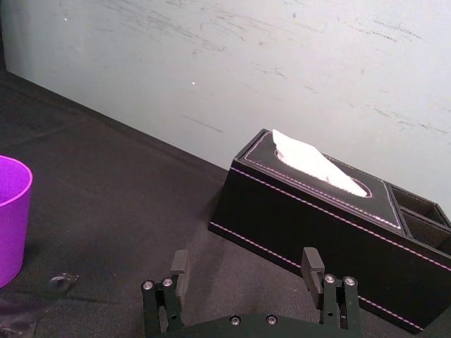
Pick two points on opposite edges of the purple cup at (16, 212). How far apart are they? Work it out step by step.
Real size: about 8.6 cm
Endpoints: (16, 160), (16, 275)
Size in pixels = 275 - 160 = 115 px
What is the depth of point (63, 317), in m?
0.19
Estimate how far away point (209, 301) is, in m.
0.24
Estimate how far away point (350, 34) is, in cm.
53.9
